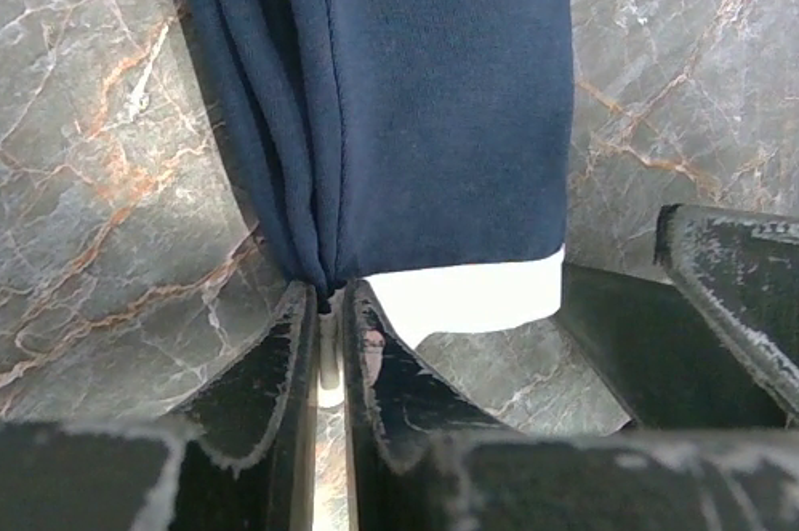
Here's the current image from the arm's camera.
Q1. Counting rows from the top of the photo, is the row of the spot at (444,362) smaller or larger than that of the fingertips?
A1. larger

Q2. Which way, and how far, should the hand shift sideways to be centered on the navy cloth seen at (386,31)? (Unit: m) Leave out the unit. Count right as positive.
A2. 0.011

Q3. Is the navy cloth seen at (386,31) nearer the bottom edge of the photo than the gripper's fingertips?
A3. no

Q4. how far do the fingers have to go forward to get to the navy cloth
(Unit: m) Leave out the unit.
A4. 0.033

